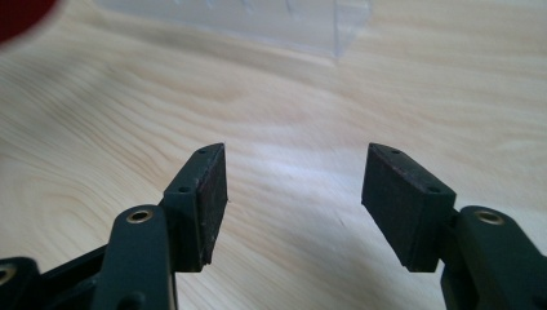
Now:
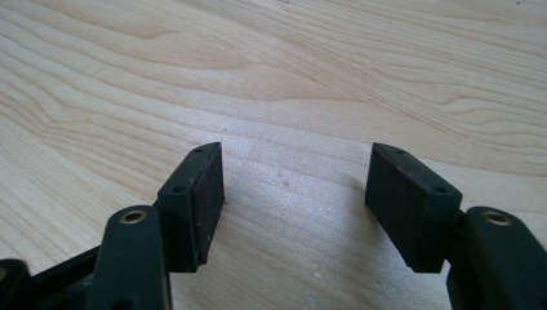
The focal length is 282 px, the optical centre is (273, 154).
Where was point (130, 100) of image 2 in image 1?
hidden
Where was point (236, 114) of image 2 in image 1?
[298, 163]
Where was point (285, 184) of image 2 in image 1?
[341, 223]
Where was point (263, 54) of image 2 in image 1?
[319, 108]
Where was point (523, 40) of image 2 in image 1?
out of view
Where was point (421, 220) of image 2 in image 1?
on the gripper
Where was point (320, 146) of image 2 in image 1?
hidden
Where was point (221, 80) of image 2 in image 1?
[284, 134]
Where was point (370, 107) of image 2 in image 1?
[417, 152]
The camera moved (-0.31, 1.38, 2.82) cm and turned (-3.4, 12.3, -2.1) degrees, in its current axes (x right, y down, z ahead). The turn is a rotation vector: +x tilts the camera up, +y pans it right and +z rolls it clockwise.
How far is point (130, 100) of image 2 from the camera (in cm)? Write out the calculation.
Match in image 1: hidden, so can't triangulate
Depth by eye ≈ 13.2 cm
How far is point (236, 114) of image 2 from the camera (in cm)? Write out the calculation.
Match in image 1: (298, 163)
Lens distortion: small
With the camera's turn undone = (298, 163) rotated by (3.4, -12.3, 2.1) degrees = (237, 146)
Shift in y = 146 − 114 = 32 px
Pixels from centre = 146 − 154 = -8 px
Depth = (focal length × move down − pixels from centre × move ahead) / shift = (282 × 1.38 − (-8) × 2.82) / 32 = (389.16 − (-22.56)) / 32 = 411.72 / 32 = 12.9 cm
